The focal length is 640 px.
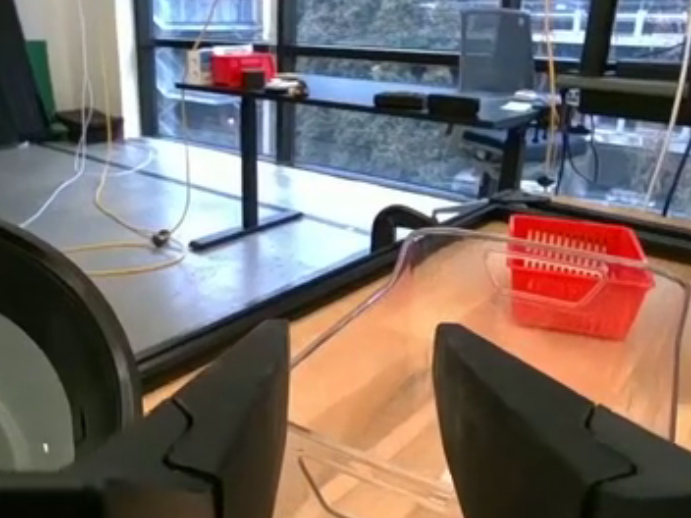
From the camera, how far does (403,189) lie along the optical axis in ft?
12.81

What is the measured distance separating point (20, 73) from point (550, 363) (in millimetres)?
5026

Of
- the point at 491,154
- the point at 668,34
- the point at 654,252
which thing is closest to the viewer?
the point at 654,252

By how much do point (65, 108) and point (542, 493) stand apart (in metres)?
5.40

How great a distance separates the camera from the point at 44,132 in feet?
15.77

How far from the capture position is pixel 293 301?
538 mm

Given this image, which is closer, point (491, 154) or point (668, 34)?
point (491, 154)

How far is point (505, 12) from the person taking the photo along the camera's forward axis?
10.231 ft

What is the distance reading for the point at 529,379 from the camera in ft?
0.27

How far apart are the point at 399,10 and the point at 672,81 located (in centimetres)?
293.2

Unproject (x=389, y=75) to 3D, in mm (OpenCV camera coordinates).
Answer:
(265, -1130, 3901)

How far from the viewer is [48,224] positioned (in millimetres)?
3201

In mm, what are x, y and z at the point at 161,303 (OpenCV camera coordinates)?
(-728, 174, 2475)

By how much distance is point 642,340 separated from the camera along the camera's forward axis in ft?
1.77

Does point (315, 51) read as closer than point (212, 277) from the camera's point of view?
No

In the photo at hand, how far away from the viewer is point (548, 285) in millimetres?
532

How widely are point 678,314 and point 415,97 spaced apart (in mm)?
1675

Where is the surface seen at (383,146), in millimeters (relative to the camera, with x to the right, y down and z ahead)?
(227, -693, 3900)

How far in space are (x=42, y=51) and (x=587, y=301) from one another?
506.9 centimetres

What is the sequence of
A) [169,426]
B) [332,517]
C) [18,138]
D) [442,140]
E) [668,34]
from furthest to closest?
[18,138]
[442,140]
[668,34]
[332,517]
[169,426]

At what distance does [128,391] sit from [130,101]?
519.7cm

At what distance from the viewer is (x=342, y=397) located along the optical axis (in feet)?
1.45

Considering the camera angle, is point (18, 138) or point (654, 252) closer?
point (654, 252)
